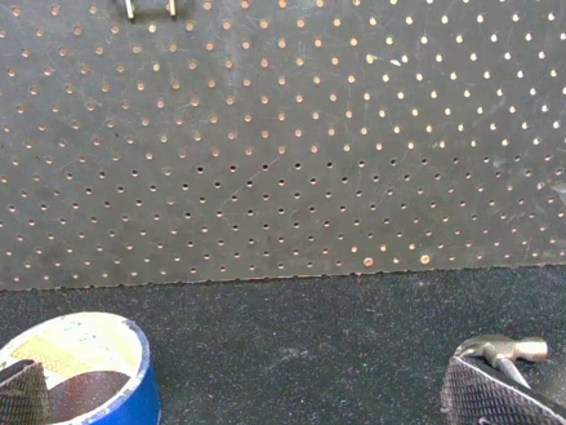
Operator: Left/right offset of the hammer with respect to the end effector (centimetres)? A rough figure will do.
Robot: 16 cm right
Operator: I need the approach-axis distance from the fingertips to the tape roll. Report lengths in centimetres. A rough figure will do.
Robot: Approximately 14 cm
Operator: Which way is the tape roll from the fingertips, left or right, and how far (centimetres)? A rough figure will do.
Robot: 11 cm left
